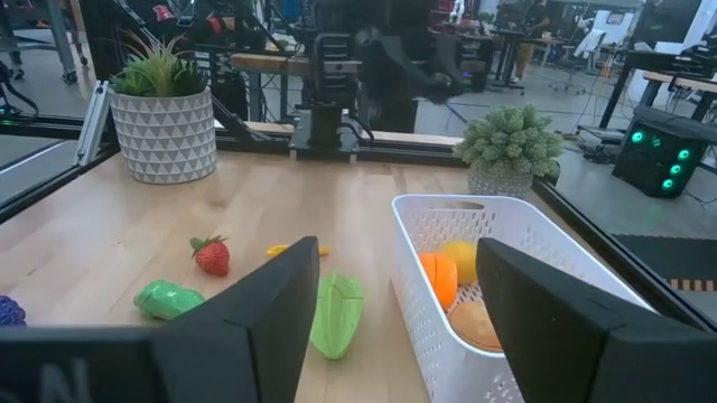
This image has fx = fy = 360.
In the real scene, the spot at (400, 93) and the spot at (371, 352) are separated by 22.9 centimetres, point to point.
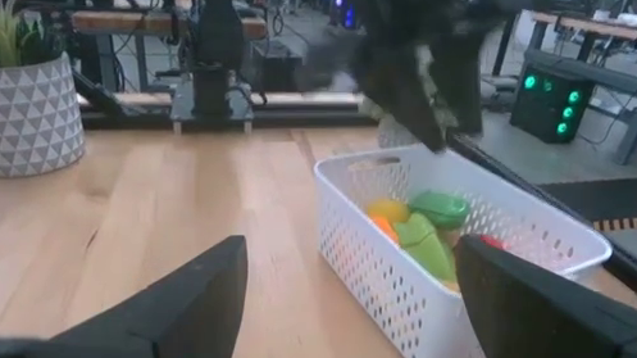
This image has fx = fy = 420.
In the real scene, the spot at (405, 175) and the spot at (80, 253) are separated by 31.3 centimetres, point to point.
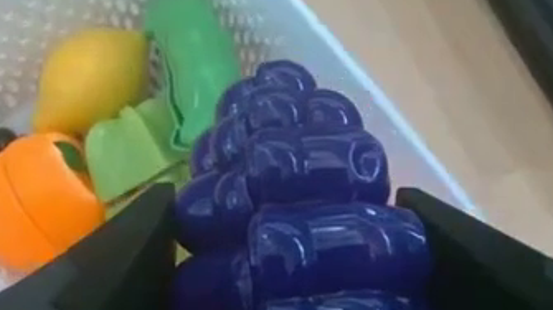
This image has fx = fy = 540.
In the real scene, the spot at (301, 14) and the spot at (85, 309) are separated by 14.9 centimetres, point to point.
